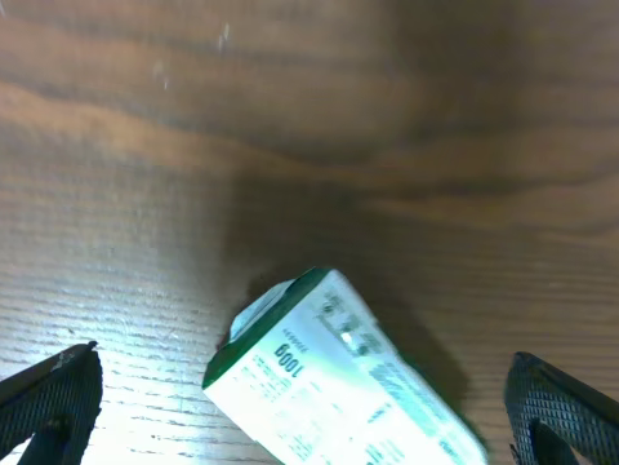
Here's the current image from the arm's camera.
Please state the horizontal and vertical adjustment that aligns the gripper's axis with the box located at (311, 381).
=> 0.2 inches to the right and 1.1 inches down
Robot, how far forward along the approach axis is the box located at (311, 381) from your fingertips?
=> Roughly 1.2 inches
